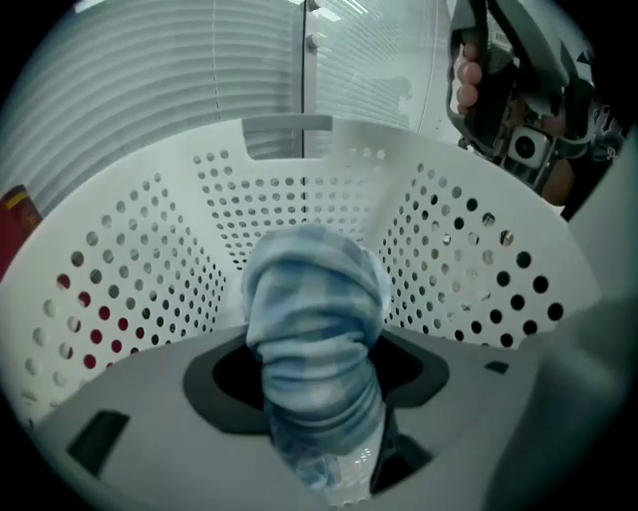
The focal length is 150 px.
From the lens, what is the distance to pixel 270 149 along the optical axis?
271 mm

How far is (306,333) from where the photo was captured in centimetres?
5.7

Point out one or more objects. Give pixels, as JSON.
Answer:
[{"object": "laundry basket", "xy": [149, 259]}]

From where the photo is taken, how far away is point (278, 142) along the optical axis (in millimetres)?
269

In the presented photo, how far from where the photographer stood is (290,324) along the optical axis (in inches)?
2.23

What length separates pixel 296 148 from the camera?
0.966 ft
